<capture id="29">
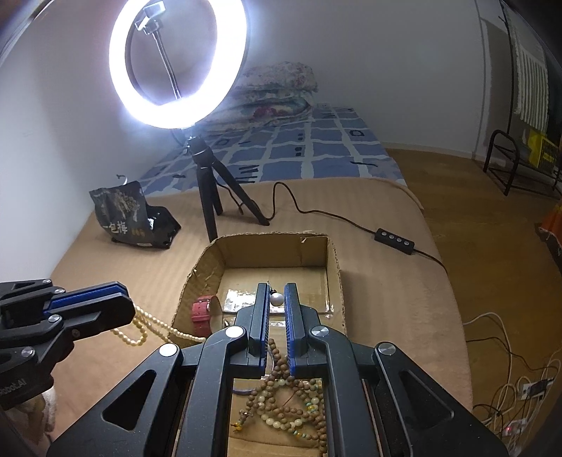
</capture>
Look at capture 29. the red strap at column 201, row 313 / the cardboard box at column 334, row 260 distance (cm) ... 15.8
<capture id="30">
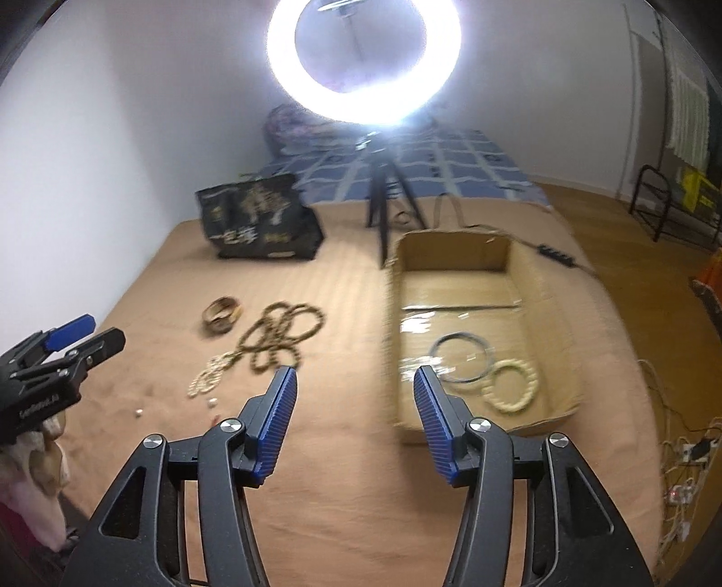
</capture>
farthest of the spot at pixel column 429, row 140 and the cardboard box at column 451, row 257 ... spot at pixel column 429, row 140
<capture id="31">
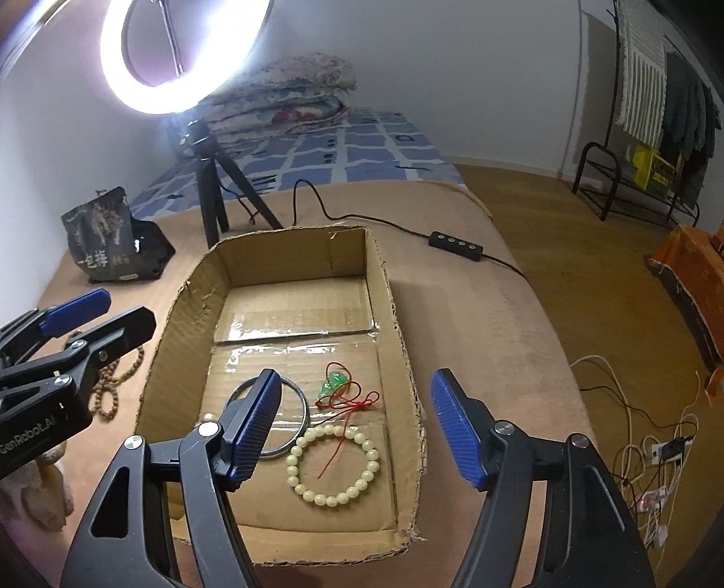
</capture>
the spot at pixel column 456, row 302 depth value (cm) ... 27.0
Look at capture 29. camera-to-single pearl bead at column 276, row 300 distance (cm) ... 12.4
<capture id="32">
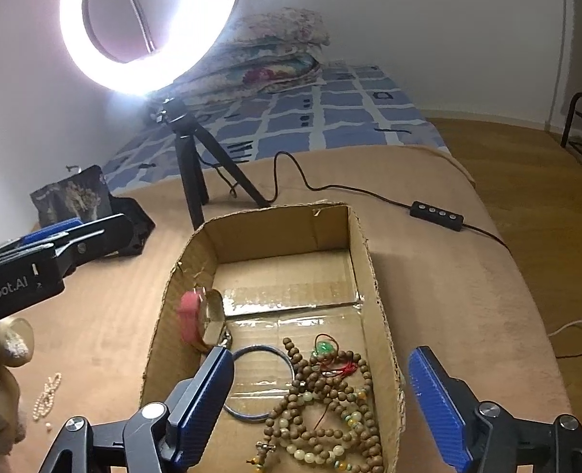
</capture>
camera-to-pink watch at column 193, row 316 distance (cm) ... 22.2
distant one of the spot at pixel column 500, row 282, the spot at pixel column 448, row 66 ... spot at pixel column 448, row 66
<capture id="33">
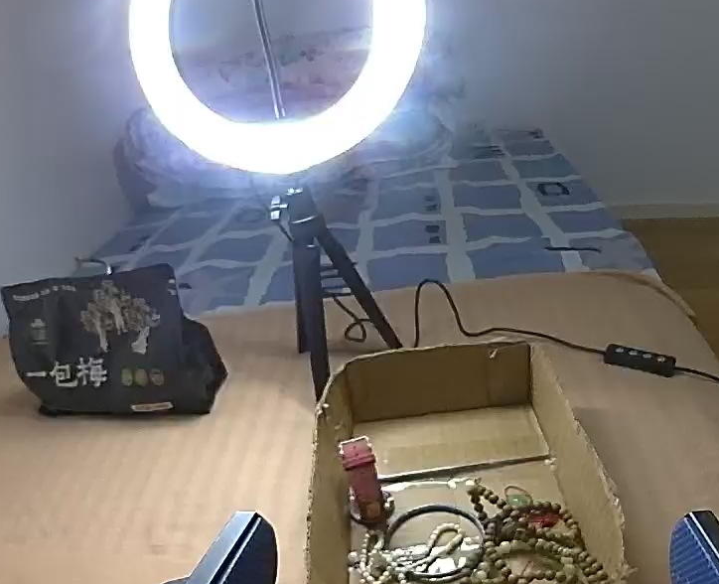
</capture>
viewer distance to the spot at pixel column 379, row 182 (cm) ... 125.5
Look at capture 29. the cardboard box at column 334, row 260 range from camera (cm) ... 24.0
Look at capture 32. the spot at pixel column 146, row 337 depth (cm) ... 28.6
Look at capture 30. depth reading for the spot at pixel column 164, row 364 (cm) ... 33.4
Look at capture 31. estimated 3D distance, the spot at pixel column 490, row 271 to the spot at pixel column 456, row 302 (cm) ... 7.4
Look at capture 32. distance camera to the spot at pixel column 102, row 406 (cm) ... 22.8
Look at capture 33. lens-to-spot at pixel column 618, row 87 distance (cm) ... 158.8
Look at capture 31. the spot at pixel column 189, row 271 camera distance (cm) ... 33.7
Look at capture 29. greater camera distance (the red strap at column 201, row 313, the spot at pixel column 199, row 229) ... spot at pixel column 199, row 229
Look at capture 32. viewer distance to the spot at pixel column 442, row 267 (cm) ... 28.5
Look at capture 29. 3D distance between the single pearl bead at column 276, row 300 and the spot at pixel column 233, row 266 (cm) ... 20.8
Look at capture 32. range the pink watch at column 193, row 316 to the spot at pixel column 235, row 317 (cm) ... 6.2
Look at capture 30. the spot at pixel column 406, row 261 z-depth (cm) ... 38.1
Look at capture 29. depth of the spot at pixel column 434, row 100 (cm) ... 100.3
